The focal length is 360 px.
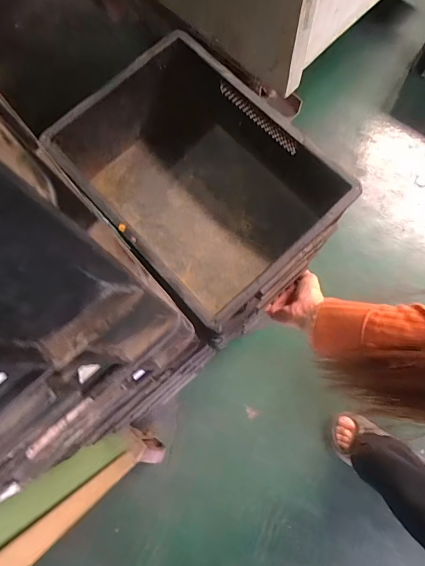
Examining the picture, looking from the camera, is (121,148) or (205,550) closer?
(121,148)

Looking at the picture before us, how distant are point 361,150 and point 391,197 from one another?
164mm

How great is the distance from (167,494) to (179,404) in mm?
207

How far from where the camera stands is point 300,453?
0.916 m

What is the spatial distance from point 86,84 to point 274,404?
147.1cm

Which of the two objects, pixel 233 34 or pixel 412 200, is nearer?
pixel 233 34

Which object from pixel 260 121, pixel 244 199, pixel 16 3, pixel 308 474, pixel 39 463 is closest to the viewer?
pixel 39 463

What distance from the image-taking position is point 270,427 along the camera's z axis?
0.947 metres

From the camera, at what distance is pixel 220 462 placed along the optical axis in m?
0.908

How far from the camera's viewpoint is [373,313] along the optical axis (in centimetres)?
38.4

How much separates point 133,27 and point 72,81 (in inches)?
14.42

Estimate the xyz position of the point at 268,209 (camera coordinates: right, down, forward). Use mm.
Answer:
(85, -112, 543)

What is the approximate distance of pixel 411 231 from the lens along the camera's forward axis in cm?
102.0

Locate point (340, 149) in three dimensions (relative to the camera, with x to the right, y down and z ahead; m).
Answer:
(0.369, -0.386, 1.033)

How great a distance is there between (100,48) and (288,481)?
63.71 inches

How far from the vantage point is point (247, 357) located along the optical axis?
3.358 feet

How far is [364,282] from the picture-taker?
0.994 meters

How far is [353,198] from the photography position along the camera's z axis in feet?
1.378

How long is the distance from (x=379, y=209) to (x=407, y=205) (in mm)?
85

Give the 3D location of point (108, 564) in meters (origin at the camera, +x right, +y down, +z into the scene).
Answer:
(-0.246, 0.666, 0.863)

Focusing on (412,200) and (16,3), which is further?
(16,3)

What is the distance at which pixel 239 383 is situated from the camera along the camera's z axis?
995 millimetres

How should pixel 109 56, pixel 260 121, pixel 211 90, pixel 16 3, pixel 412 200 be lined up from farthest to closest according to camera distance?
pixel 109 56, pixel 16 3, pixel 412 200, pixel 211 90, pixel 260 121
